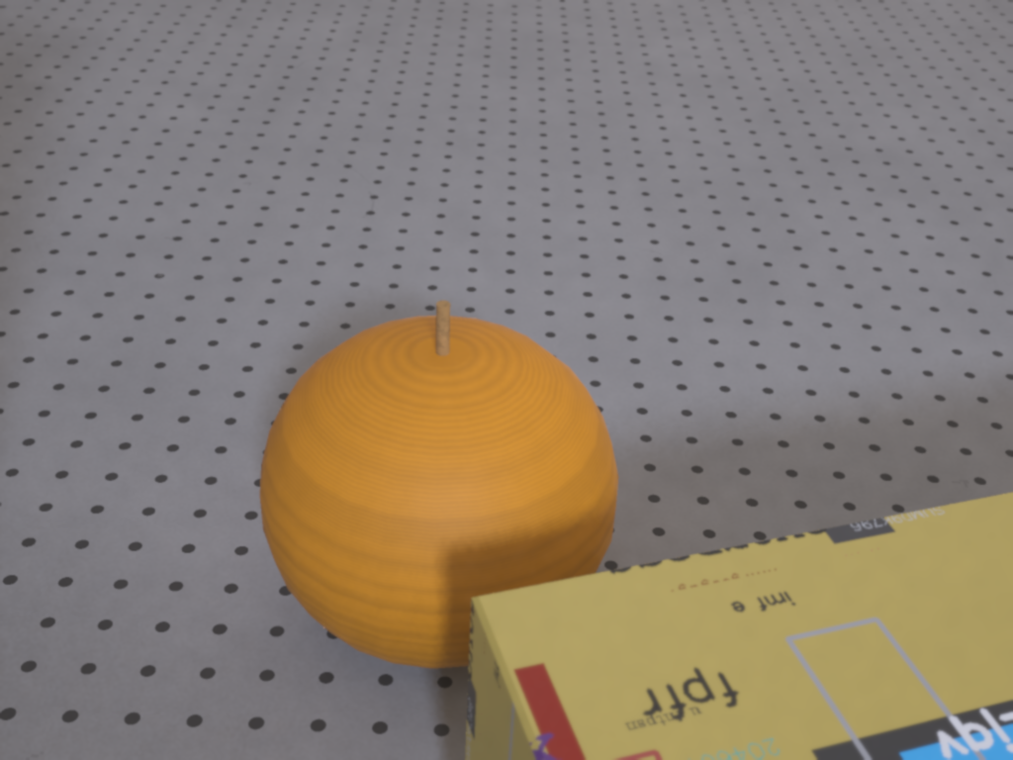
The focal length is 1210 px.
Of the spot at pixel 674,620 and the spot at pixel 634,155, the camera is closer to the spot at pixel 674,620.
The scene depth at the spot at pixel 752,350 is 34.0 cm.
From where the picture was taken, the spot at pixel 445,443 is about 20.4 cm away.
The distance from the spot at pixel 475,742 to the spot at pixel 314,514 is 5.1 cm.
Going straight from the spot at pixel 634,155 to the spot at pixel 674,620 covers 30.4 cm.
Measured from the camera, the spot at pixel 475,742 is 17.9 cm away.
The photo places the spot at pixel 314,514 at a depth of 20.8 cm.
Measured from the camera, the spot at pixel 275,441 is 22.1 cm away.
